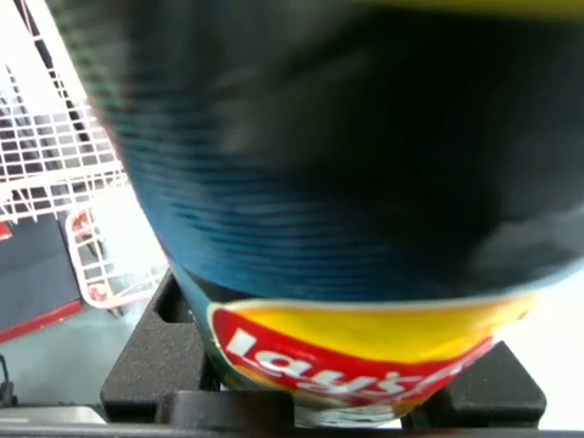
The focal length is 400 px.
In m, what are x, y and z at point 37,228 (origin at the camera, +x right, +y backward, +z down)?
(-0.654, -0.974, 0.024)

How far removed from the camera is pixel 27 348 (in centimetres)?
94.1

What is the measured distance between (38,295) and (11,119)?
1.719ft

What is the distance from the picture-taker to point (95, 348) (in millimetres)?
983

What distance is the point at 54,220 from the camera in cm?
98.8

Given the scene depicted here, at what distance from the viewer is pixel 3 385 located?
893 millimetres

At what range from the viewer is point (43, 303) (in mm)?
928

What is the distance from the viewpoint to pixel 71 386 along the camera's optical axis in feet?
3.111

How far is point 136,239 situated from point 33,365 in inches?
15.52

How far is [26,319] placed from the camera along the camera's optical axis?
0.910 meters

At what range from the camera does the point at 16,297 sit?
916mm

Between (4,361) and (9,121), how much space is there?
663 millimetres

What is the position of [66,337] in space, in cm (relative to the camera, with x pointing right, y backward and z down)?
(-57.5, -97.1, 30.2)

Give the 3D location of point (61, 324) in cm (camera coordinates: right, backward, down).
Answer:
(-59.0, -97.6, 27.0)

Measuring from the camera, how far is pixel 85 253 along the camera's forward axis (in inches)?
39.37
